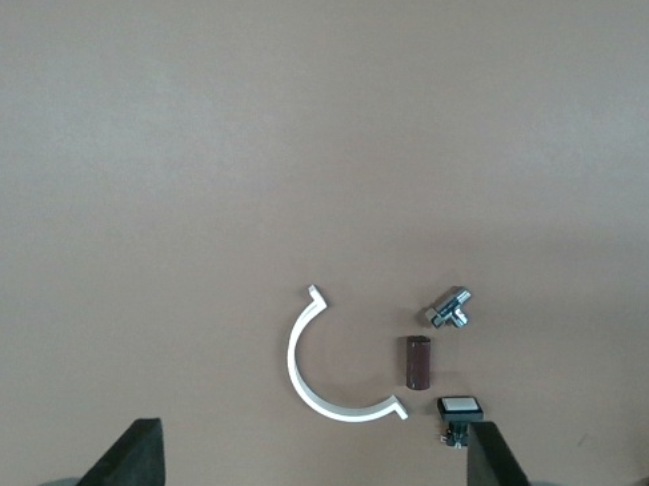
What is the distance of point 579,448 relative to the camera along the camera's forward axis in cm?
65.5

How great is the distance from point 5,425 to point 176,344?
233mm

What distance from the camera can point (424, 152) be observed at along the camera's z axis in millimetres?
607

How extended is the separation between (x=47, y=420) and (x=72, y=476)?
0.079 meters

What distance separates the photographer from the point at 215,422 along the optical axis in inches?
25.31

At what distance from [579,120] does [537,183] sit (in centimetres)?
8.8

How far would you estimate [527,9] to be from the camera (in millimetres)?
589

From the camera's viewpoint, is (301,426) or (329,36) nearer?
(329,36)

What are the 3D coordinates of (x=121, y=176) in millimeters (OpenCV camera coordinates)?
(-233, -76, 606)

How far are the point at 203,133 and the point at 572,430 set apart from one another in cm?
59.5

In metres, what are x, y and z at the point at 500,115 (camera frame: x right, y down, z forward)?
(0.208, -0.151, 0.603)

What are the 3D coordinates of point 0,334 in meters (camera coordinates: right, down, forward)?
(-0.385, 0.110, 0.626)

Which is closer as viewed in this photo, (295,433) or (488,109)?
(488,109)

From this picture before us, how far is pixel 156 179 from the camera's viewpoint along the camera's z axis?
0.607 metres

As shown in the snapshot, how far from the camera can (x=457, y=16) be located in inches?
23.19

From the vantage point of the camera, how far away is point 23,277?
0.618 m

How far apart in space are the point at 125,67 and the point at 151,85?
34mm

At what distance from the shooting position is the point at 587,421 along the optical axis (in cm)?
65.1

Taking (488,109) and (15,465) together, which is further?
(15,465)

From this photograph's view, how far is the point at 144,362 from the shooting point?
63.3cm

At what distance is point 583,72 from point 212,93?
0.434m
